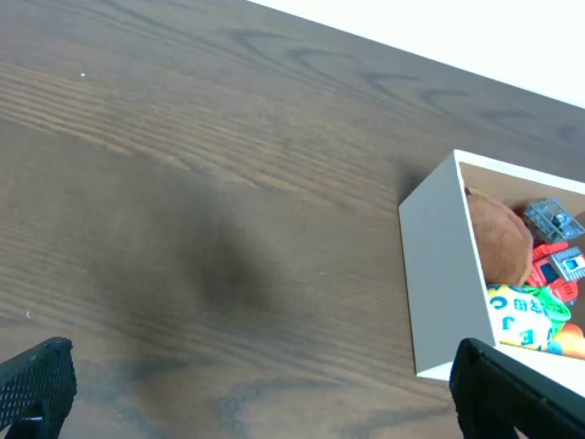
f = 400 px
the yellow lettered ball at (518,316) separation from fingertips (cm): 30.1
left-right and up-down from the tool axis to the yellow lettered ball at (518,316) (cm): 20.6 to the right, 13.2 down
